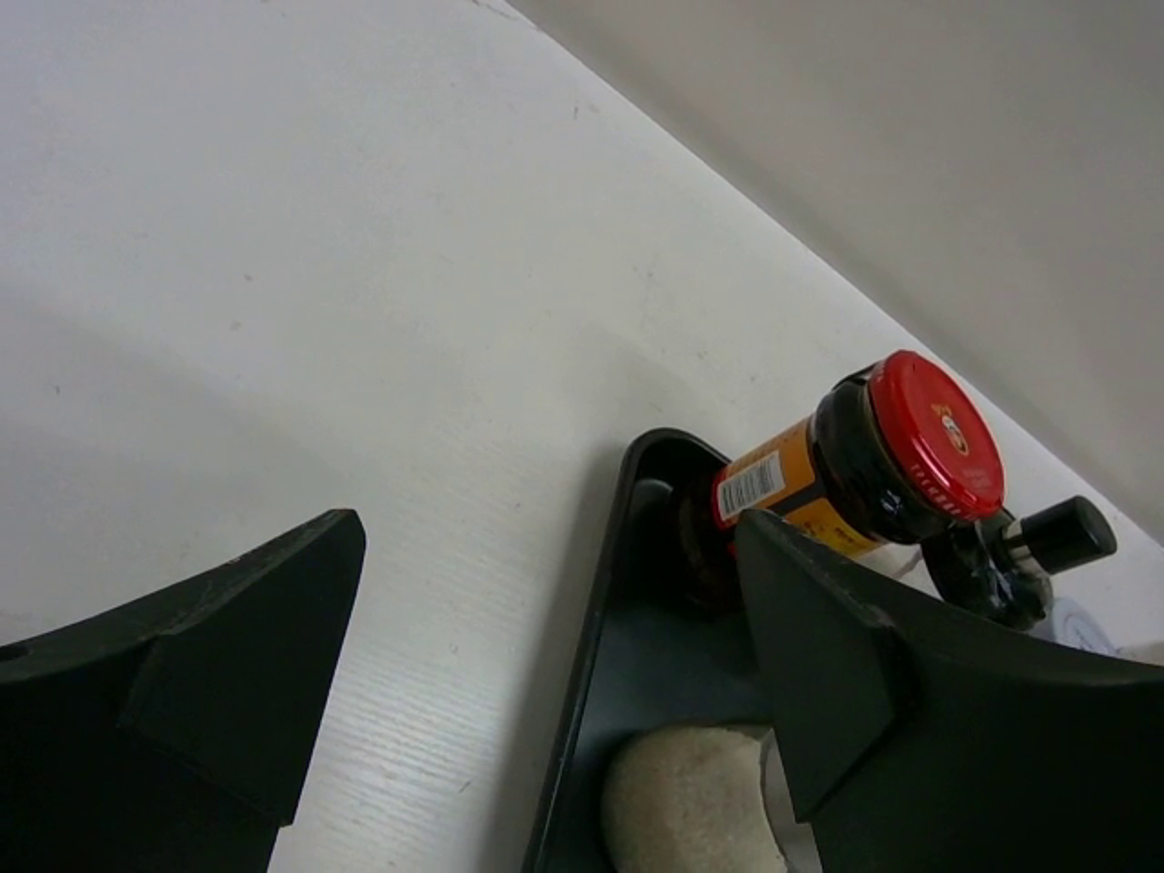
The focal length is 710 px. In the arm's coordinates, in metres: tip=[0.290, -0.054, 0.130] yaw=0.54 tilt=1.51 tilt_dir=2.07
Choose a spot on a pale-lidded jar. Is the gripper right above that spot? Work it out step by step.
Pale-lidded jar: at (701, 801)
Where the gripper would land: (345, 671)
Offset right in the image ≈ 0.104 m
Offset up in the image ≈ -0.036 m
Image right, in the arm's axes = (cos(yaw), sin(yaw)) = (cos(0.54), sin(0.54)) = (0.858, 0.514)
Image up, in the arm's axes = (-sin(yaw), cos(yaw)) = (-0.514, 0.858)
Move = offset right × image right + offset up × image up = 0.104 × (0.858, 0.514) + (-0.036) × (-0.514, 0.858) = (0.108, 0.023) m
Target = tip + move = (0.290, -0.054) + (0.108, 0.023) = (0.398, -0.031) m
Distance to move = √(0.108² + 0.023²) = 0.110 m
Lined up (within 0.02 m)? 0.110 ≥ 0.02, so no
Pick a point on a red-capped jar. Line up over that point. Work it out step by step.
Red-capped jar: at (892, 455)
Where the gripper would land: (345, 671)
Offset right in the image ≈ 0.129 m
Offset up in the image ≈ 0.062 m
Image right, in the arm's axes = (cos(yaw), sin(yaw)) = (cos(0.54), sin(0.54)) = (0.858, 0.514)
Image up, in the arm's axes = (-sin(yaw), cos(yaw)) = (-0.514, 0.858)
Move = offset right × image right + offset up × image up = 0.129 × (0.858, 0.514) + 0.062 × (-0.514, 0.858) = (0.079, 0.120) m
Target = tip + move = (0.290, -0.054) + (0.079, 0.120) = (0.369, 0.066) m
Distance to move = √(0.079² + 0.120²) = 0.144 m
Lined up to begin with (within 0.02 m)? 0.144 ≥ 0.02, so no
